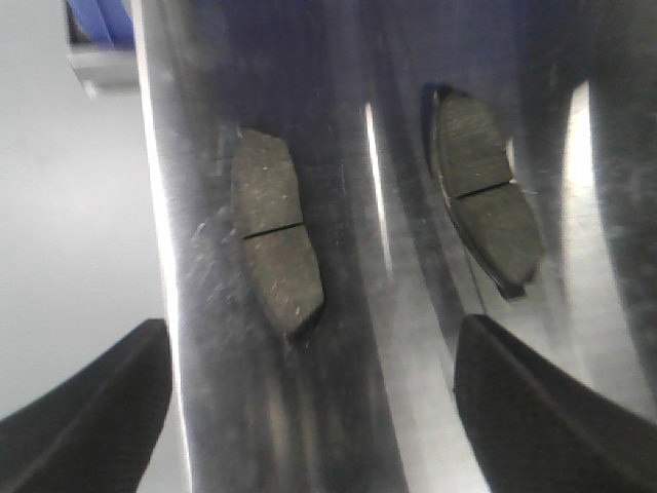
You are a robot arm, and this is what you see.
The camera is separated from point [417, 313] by 25.0 centimeters.
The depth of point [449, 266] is 25.6 centimeters.
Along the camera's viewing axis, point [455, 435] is 23.9 centimeters out.
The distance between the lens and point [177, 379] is 23.9 centimeters.
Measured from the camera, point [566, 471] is 7.2 centimeters away.
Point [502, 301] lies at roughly 25.4 centimeters from the camera.
